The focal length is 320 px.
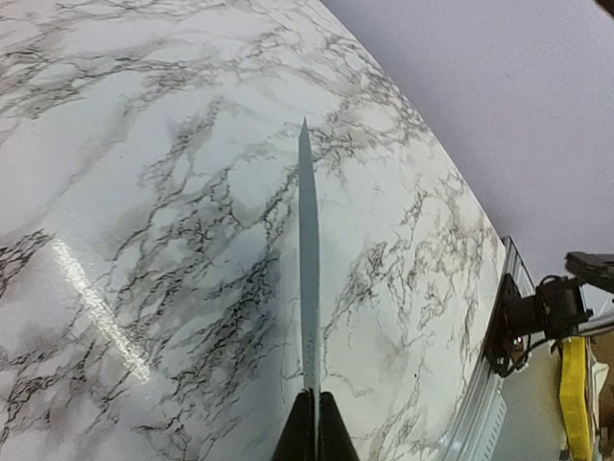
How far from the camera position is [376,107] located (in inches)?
17.61

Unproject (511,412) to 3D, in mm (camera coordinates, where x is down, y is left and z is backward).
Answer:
(278, -315, -397)

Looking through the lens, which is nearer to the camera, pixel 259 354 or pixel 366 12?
pixel 259 354

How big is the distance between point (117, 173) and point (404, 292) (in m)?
0.29

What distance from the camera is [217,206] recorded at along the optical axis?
0.805 feet

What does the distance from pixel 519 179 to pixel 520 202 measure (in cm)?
5.0

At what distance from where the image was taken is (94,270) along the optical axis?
0.576 ft

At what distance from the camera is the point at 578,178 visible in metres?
0.46

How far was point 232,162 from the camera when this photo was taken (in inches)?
10.52

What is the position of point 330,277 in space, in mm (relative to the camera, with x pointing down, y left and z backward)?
(35, -15, -283)

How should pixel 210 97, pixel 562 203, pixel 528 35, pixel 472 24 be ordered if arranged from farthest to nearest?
pixel 562 203 → pixel 472 24 → pixel 528 35 → pixel 210 97

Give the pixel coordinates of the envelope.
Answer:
(308, 269)

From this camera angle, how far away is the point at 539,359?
1.698 feet

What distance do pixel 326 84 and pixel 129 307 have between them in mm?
351

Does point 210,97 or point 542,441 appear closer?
point 210,97

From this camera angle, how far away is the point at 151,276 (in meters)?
0.20

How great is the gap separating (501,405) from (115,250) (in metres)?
0.52

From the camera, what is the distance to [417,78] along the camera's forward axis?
0.53 metres
